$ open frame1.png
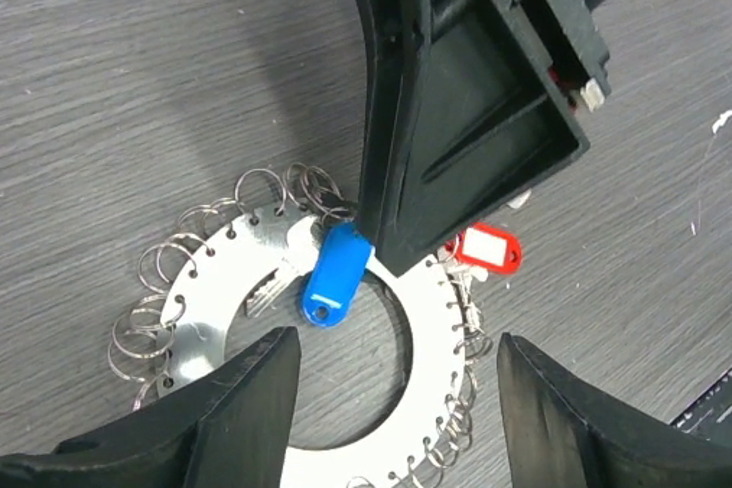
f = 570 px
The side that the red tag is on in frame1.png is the right.
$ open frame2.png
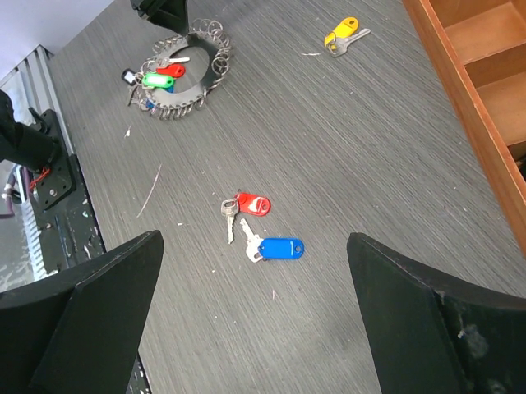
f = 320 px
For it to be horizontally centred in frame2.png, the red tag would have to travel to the right.
